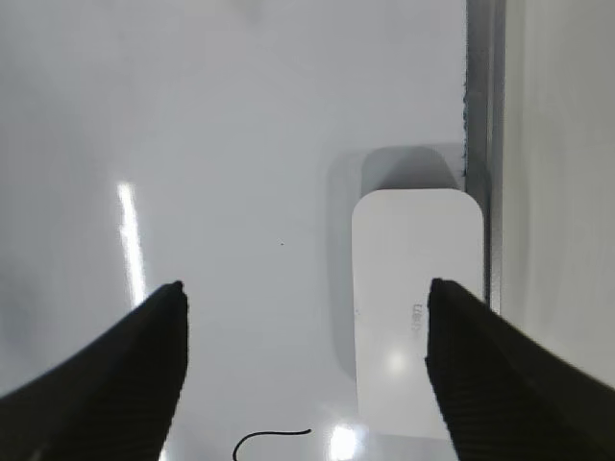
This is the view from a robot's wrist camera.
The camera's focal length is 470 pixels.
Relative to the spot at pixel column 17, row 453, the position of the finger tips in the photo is higher.
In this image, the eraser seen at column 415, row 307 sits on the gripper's right.
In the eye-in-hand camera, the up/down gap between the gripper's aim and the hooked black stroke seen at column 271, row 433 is 17.8 cm down.
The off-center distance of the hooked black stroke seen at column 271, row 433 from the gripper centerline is 2.0 cm left.
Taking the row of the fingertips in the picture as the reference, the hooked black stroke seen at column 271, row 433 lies below it.
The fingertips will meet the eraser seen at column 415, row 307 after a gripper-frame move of 5.7 cm right, 6.9 cm down and 9.6 cm forward.
